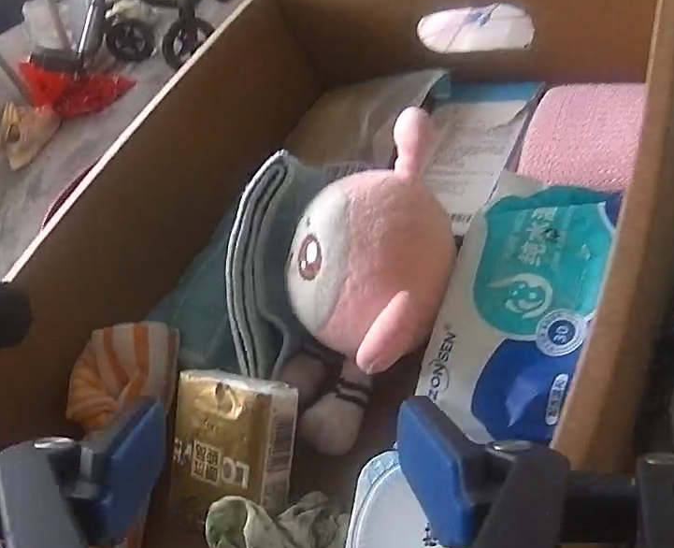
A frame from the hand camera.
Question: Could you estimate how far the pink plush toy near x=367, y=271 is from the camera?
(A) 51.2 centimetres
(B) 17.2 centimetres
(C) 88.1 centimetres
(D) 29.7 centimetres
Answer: D

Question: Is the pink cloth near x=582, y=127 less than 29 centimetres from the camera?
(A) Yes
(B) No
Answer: B

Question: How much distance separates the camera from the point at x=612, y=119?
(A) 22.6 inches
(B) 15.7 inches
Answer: B

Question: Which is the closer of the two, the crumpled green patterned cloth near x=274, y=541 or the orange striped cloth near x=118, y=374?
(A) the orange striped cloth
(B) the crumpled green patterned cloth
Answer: B

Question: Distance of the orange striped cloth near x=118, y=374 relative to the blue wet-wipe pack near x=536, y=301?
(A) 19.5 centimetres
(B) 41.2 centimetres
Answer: A

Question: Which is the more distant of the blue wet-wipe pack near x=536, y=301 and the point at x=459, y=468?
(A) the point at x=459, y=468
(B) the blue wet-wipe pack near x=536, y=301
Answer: B

